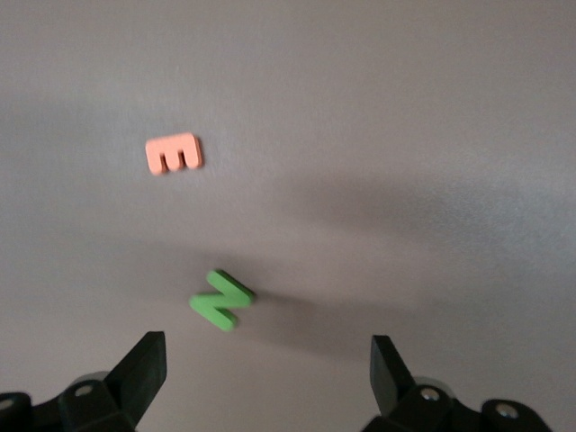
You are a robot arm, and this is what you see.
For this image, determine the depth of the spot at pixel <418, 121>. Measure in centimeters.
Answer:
20.9 cm
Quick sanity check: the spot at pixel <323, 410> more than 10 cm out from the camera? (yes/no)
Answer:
yes
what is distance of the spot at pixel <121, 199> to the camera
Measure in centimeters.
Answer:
22.5 cm
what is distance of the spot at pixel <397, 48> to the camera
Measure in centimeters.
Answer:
20.4 cm
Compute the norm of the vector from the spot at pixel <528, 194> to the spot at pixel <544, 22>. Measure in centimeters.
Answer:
9.8 cm
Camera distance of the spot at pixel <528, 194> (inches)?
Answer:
8.3 in
